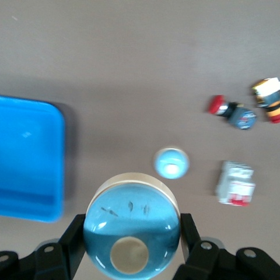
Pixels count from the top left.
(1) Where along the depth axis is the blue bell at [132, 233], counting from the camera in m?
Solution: around 0.118 m
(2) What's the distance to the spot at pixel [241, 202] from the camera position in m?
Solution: around 0.397 m
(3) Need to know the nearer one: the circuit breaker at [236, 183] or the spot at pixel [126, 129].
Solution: the circuit breaker at [236, 183]
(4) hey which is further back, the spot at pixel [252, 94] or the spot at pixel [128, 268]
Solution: the spot at pixel [252, 94]
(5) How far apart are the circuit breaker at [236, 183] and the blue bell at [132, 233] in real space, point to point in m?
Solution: around 0.328 m
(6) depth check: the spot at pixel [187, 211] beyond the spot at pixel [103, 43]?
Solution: yes
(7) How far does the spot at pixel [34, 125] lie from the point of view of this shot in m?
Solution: around 0.468 m
